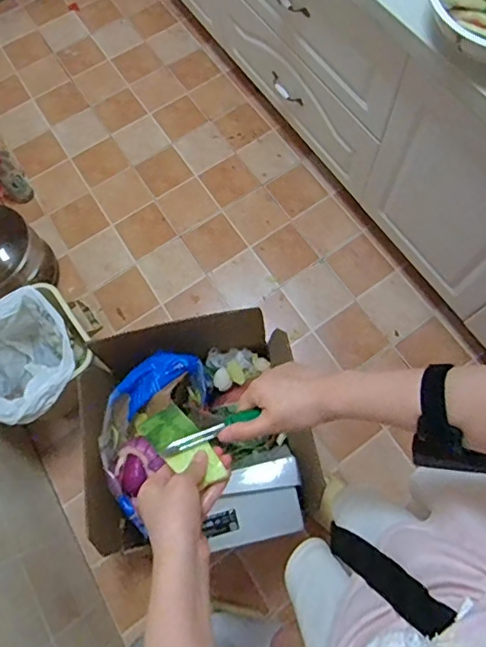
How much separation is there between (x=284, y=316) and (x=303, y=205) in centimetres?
33.0

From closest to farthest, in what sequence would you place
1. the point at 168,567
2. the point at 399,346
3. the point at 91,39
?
the point at 168,567
the point at 399,346
the point at 91,39

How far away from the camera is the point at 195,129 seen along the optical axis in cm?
150.7

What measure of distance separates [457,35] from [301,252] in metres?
0.807

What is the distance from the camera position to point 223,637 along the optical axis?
109.2cm

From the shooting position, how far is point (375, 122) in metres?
1.006

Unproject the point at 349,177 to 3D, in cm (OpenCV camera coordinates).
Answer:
(27.9, -38.9, 126.4)

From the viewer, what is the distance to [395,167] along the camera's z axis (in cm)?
104.7

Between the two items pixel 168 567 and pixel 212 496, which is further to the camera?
pixel 212 496

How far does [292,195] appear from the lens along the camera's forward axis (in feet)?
4.707

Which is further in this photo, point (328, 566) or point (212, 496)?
point (328, 566)

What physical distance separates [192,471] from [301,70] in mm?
983

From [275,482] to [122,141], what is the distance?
42.99 inches

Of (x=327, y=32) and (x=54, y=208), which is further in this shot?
(x=54, y=208)

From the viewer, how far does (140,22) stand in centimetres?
164.2

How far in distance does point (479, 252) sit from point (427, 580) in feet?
2.389

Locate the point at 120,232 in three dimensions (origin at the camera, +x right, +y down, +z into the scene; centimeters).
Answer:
(-35.7, -27.4, 144.8)

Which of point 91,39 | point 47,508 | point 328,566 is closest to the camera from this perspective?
point 328,566

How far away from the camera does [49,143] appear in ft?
5.004

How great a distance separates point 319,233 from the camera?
1.399m

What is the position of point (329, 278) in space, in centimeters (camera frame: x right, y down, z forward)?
(24.0, -13.3, 138.2)

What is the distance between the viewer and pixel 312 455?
97.5 cm

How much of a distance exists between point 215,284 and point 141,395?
51.1 cm
